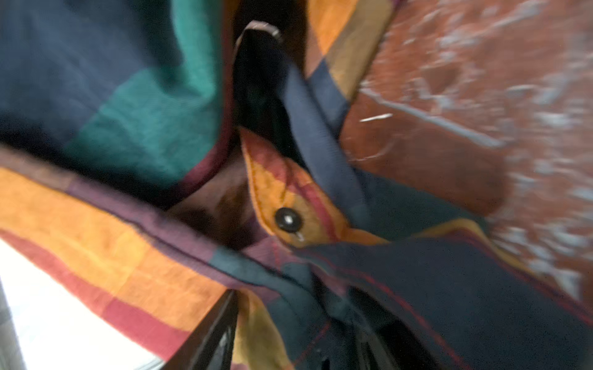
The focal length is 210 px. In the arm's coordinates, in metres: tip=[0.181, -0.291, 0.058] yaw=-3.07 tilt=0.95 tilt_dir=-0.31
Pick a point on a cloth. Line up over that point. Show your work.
Cloth: at (116, 89)
Going straight down, the gripper lands at: (293, 304)
Offset right in the image ≈ -0.016 m
Offset up in the image ≈ 0.081 m
Image right, in the arm's axes = (cos(yaw), sin(yaw)) = (cos(-3.07), sin(-3.07)) = (-0.997, -0.072)
Image up, in the arm's axes = (-sin(yaw), cos(yaw)) = (0.072, -0.997)
Move = offset right × image right + offset up × image up = -0.016 × (-0.997, -0.072) + 0.081 × (0.072, -0.997) = (0.022, -0.080) m
Goal = tip + move = (0.181, -0.291) + (0.022, -0.080) = (0.203, -0.371) m
Length of the move = √(0.022² + (-0.080)²) = 0.083 m
Lined up to begin with (within 0.02 m)? 0.083 ≥ 0.02, so no
